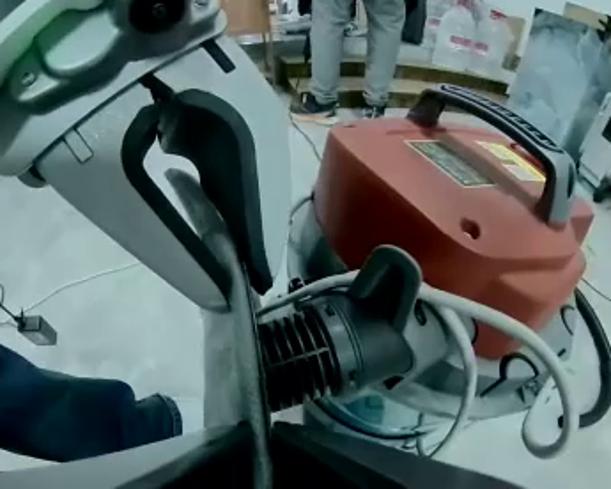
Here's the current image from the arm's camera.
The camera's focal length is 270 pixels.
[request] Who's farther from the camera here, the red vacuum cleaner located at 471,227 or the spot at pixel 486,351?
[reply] the spot at pixel 486,351
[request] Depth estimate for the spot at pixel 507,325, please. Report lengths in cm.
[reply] about 10.5 centimeters
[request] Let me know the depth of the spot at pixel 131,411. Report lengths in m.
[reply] about 0.312 meters
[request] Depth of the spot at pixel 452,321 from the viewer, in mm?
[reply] about 130 millimeters
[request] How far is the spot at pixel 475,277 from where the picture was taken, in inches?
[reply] about 5.0 inches
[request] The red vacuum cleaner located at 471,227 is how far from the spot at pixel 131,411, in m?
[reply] about 0.485 meters
